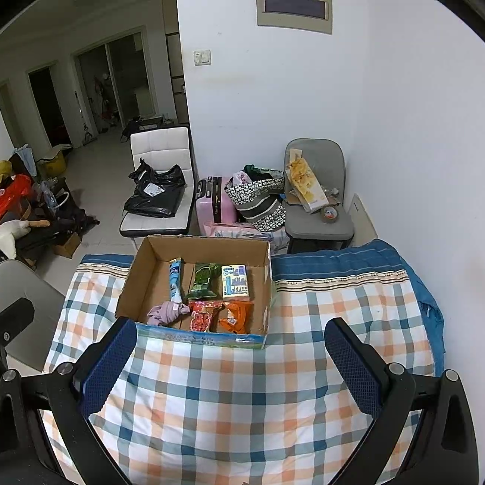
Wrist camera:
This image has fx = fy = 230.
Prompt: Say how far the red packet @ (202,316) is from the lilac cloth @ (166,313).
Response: 8.6 centimetres

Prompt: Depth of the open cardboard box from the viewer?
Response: 58.5 centimetres

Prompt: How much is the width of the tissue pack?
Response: 6.2 centimetres

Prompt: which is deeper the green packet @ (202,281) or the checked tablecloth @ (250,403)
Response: the green packet

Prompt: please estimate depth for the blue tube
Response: 60.1 centimetres

